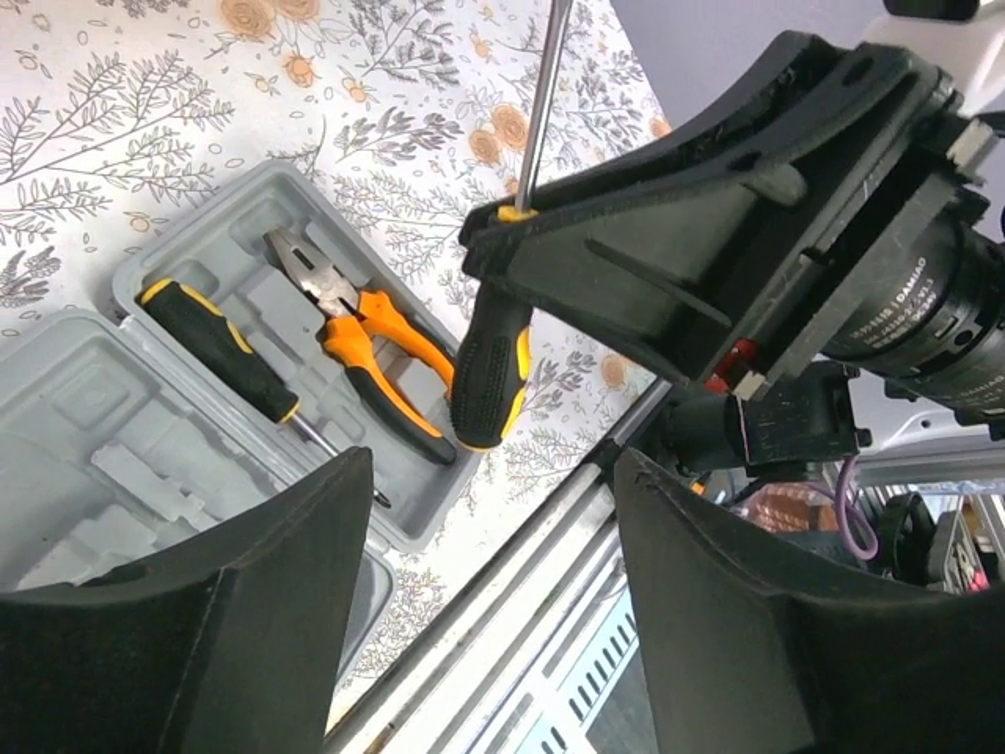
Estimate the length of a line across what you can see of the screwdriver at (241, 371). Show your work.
True span ≈ 2.0 cm
Opposite edges: (229, 385), (258, 354)
Apparent span = √((258 − 229)² + (385 − 354)²) = 42 px
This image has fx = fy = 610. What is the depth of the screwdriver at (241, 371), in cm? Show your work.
Distance from the camera = focal length × true span ÷ apparent span = 610 × 2.0 ÷ 42 = 29.0 cm
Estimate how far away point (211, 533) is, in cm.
9.3
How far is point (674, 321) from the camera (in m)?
0.19
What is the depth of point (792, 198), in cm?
16.1
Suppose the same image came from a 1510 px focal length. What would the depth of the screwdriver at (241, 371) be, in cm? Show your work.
Distance from the camera = focal length × true span ÷ apparent span = 1510 × 2.0 ÷ 42 = 71.9 cm
